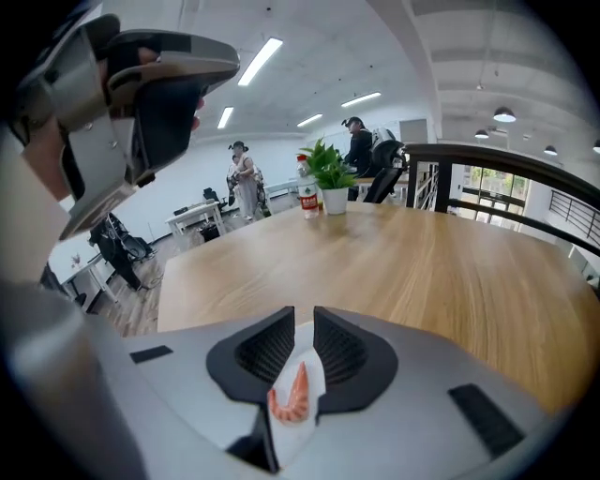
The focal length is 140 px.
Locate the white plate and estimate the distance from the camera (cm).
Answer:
[306, 359], 13.5 cm

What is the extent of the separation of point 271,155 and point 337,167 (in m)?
6.43

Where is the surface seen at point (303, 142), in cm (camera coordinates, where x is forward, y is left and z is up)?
(636.4, -3.4, 485.6)

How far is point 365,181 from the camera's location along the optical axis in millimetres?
1647

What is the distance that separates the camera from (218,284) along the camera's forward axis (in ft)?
0.91

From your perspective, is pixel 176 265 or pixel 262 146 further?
pixel 262 146

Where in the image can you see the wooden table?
(442,267)

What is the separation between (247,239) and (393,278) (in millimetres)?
441

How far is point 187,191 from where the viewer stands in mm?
4251

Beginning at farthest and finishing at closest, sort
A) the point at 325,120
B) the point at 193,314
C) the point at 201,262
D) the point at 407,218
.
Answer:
the point at 325,120 > the point at 407,218 > the point at 201,262 > the point at 193,314

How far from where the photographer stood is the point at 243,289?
259mm

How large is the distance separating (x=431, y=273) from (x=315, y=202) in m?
0.45

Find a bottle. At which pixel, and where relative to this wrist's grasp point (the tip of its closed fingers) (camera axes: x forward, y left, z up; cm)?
(306, 199), offset (43.3, -2.1, 20.5)

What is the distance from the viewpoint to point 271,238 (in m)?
0.45

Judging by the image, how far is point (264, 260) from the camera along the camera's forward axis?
0.34 meters

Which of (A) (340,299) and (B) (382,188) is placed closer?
(A) (340,299)

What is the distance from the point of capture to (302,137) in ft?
20.57

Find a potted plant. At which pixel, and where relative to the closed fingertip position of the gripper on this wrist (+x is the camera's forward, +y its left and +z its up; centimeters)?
(328, 176), offset (40.2, -10.5, 28.7)

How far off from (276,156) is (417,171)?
651.6cm

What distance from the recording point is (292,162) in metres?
6.32

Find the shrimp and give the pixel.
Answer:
[298,397]

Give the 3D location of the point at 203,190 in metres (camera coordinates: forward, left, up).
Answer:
(4.591, 3.720, 1.796)
